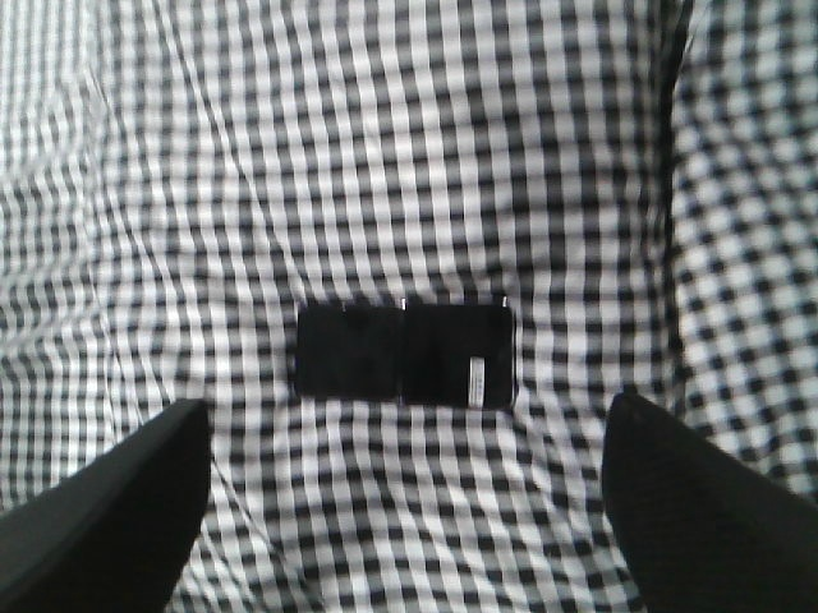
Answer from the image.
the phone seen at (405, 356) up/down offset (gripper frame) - Down by 13.5 cm.
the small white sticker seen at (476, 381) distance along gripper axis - 27.4 cm.
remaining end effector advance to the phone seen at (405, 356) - 29.8 cm.
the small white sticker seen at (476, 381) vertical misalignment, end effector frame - Down by 14.1 cm.
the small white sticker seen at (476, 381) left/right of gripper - Right.
